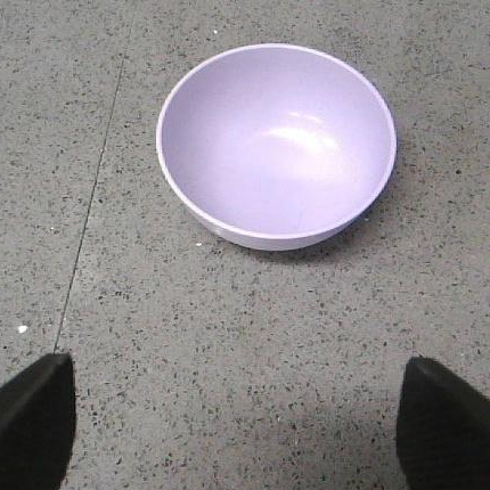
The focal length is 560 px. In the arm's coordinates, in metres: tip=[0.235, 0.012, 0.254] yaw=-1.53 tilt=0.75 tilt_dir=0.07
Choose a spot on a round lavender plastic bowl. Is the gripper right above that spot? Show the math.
Round lavender plastic bowl: at (277, 141)
Going straight down, the gripper lands at: (242, 447)
Gap right in the image: about 0.020 m
Gap up in the image: about 0.187 m
Image right, in the arm's axes = (cos(yaw), sin(yaw)) = (cos(-1.53), sin(-1.53)) = (0.041, -0.999)
Image up, in the arm's axes = (-sin(yaw), cos(yaw)) = (0.999, 0.041)
Move = gap right * image right + gap up * image up = 0.020 * (0.041, -0.999) + 0.187 * (0.999, 0.041) = (0.188, -0.012) m
New position = tip + move = (0.235, 0.012) + (0.188, -0.012) = (0.423, 0.000) m
Length of the move = sqrt(0.188^2 + (-0.012)^2) = 0.188 m
Lined up (within 0.02 m)? 0.188 >= 0.02, so no
